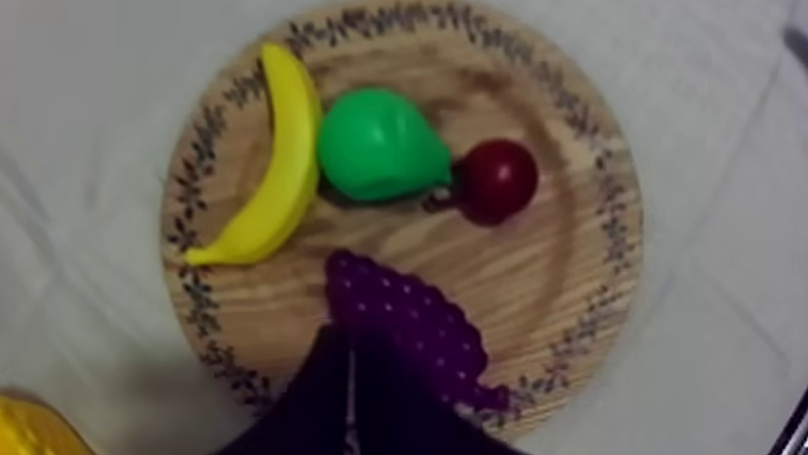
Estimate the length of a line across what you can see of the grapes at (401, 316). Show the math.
Physical size ≈ 14.0 cm
Edges: (327, 261), (512, 397)
Size in the image = sqrt((512 - 327)^2 + (397 - 261)^2) = 230 px
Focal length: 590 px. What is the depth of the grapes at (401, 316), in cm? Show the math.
Depth = focal length * physical size / size in the image = 590 * 14.0 / 230 = 35.9 cm
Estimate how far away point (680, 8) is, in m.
0.394
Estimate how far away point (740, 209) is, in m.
0.367
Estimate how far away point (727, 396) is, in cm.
34.8
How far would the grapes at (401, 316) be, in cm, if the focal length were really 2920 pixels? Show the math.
Depth = focal length * physical size / size in the image = 2920 * 14.0 / 230 = 177.7 cm
